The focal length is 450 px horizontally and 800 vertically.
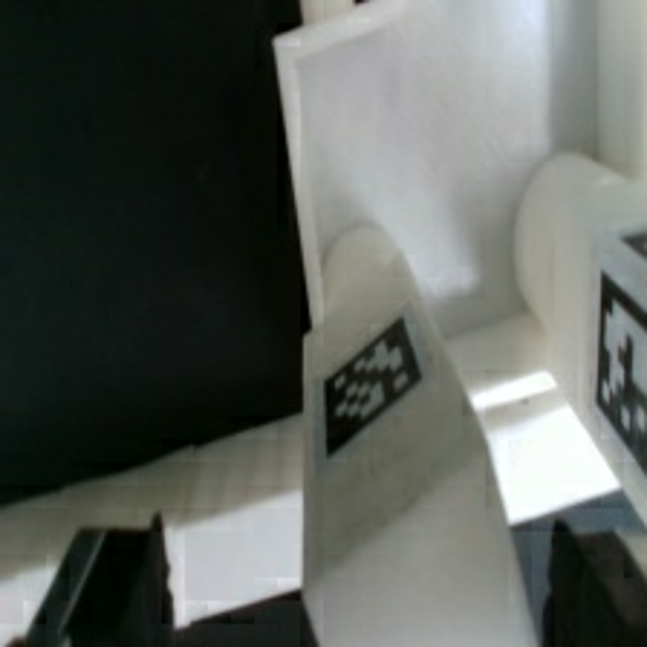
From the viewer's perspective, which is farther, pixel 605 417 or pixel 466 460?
pixel 605 417

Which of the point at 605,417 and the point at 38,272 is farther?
the point at 38,272

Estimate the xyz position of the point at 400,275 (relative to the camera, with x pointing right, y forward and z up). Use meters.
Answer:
(0.019, 0.120, 0.006)

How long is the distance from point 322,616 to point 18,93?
5.29 inches

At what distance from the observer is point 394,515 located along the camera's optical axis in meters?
0.072

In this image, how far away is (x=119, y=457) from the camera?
16.7 centimetres

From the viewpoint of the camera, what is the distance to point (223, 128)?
146mm

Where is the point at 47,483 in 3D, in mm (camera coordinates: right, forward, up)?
(-103, 168, -34)

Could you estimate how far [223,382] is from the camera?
6.43 inches

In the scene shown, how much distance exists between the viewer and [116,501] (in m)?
0.160

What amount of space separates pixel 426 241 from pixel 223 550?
87mm

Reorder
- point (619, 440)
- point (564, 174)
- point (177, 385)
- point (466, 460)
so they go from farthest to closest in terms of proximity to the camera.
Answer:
point (177, 385), point (564, 174), point (619, 440), point (466, 460)

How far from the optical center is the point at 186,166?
0.148 metres

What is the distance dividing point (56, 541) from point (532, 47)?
179 mm

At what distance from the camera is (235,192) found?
0.151m

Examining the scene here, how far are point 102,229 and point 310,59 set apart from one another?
75 mm

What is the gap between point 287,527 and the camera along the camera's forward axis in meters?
0.142

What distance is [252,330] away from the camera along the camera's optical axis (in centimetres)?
16.0

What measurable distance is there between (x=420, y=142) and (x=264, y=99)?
51 millimetres

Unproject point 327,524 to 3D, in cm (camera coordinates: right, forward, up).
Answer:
(0.0, 7.9, -2.0)

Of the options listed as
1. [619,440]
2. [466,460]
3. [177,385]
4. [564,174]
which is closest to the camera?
[466,460]

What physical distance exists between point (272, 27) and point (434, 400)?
3.55 inches
